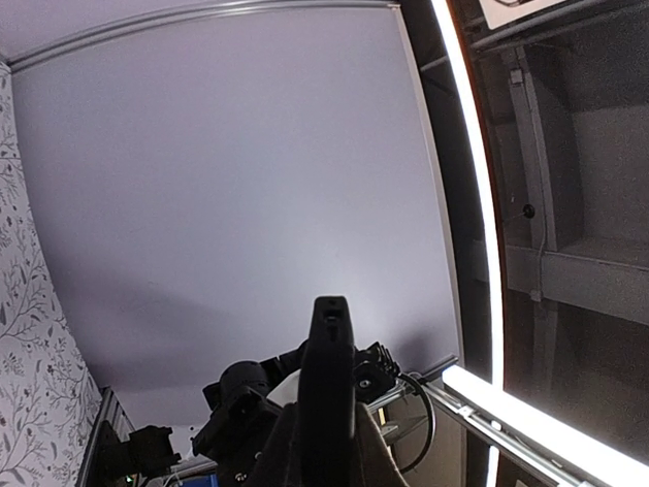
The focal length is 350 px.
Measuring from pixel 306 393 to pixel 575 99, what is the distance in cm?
282.7

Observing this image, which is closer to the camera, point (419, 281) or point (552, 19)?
point (419, 281)

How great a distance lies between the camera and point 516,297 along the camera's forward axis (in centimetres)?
251.6

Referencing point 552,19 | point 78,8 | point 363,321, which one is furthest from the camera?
point 552,19

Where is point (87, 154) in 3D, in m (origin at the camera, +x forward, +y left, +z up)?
(0.576, 0.472, 0.176)

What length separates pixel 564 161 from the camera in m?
2.051

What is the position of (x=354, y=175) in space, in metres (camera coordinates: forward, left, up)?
(0.804, -0.069, 0.156)

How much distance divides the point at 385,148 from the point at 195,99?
0.454m

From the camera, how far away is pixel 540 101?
1911mm

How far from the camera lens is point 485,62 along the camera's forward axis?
2.390 meters

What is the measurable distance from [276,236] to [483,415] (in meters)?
0.610

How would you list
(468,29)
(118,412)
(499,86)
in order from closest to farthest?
1. (118,412)
2. (468,29)
3. (499,86)

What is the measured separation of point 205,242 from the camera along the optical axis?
0.693 meters

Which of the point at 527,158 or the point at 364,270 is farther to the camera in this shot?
the point at 527,158

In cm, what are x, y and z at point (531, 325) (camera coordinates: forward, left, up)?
(244.7, -166.6, -66.3)

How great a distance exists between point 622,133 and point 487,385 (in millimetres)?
2180

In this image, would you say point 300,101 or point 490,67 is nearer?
point 300,101

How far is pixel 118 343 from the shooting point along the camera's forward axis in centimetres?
64.1

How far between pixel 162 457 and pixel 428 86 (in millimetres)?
2922

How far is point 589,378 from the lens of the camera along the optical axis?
91.13 inches

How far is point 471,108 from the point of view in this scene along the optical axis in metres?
1.923

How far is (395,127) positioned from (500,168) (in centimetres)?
223.5

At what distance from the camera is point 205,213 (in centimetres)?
68.7
